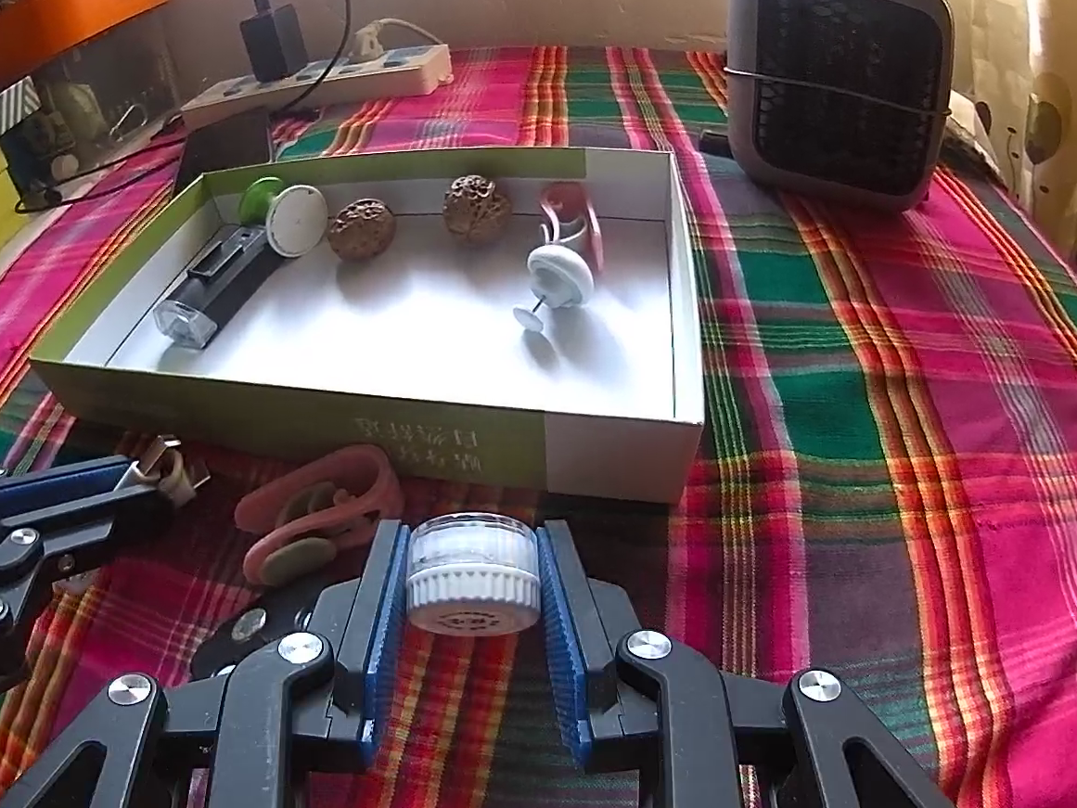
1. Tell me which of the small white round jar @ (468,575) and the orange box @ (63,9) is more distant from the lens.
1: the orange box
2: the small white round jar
1
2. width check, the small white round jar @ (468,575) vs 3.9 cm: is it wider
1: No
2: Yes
1
